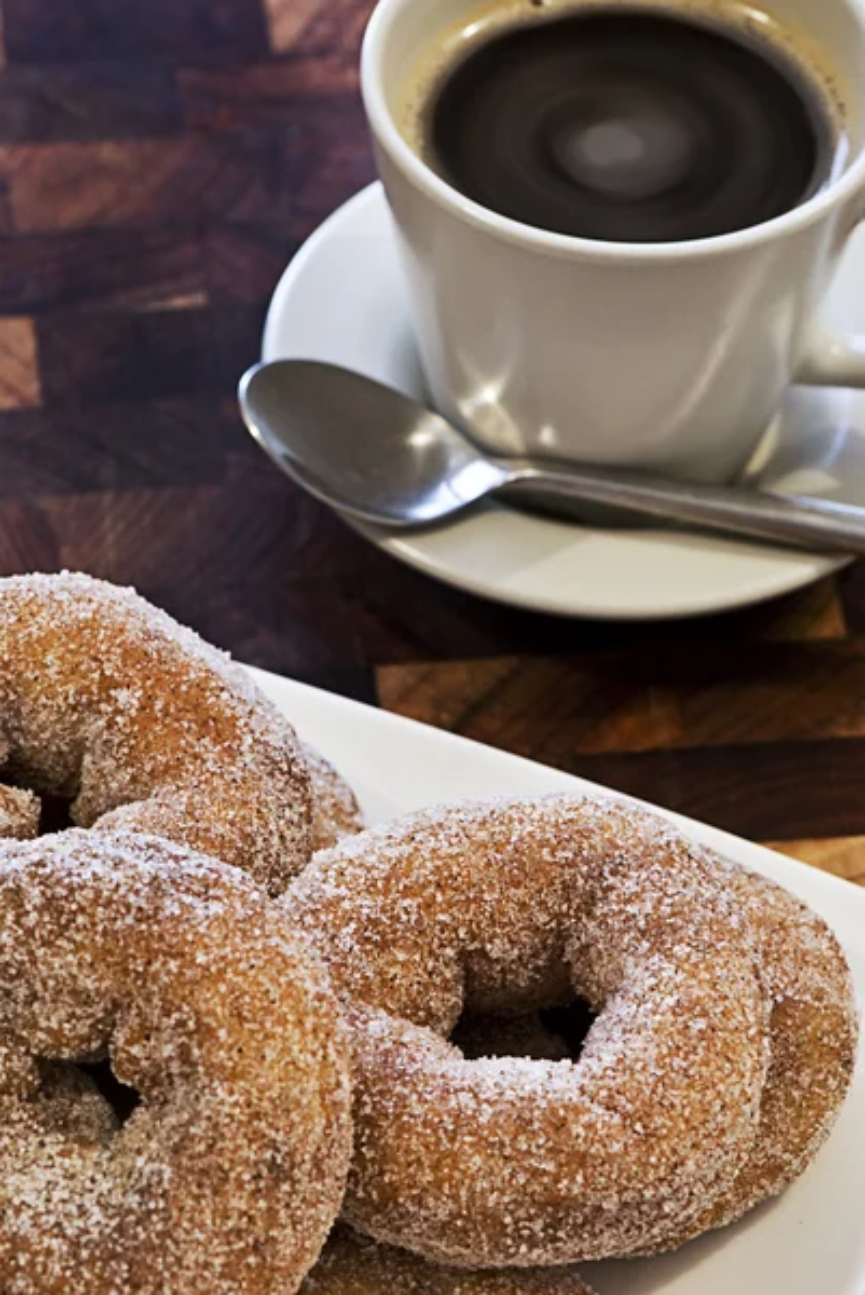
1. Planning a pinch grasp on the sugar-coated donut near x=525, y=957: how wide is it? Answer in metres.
Approx. 0.071 metres
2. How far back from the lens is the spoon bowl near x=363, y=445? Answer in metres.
Approx. 0.522 metres
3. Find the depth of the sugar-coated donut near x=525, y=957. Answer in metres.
Approx. 0.410 metres
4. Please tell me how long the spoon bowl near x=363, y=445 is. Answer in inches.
Approx. 2.1 inches
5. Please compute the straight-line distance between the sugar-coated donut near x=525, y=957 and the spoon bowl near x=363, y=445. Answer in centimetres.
Approx. 14.6 centimetres
